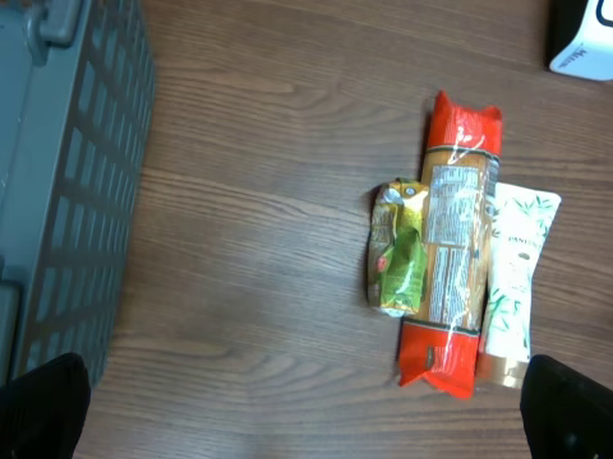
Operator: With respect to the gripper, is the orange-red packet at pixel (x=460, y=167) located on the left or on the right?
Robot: Right.
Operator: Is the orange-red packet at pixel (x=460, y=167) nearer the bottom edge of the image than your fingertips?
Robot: No.
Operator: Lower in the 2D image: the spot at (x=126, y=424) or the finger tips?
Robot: The spot at (x=126, y=424).
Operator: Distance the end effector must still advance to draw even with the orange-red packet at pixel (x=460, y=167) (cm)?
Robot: 33.4 cm.
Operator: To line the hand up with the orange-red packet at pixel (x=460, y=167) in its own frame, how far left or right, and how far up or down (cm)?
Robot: 16.2 cm right, 5.5 cm down.
